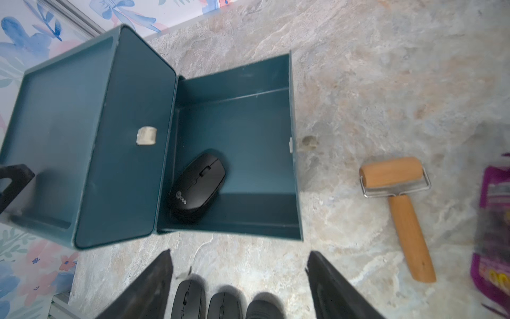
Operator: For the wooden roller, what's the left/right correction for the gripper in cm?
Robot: Right by 18 cm
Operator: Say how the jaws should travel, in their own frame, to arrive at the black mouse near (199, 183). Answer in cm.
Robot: Left by 6 cm / down by 4 cm / forward by 14 cm
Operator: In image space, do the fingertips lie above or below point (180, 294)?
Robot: Above
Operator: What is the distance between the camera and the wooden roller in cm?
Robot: 23 cm
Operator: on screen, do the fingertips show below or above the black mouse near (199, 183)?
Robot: Below
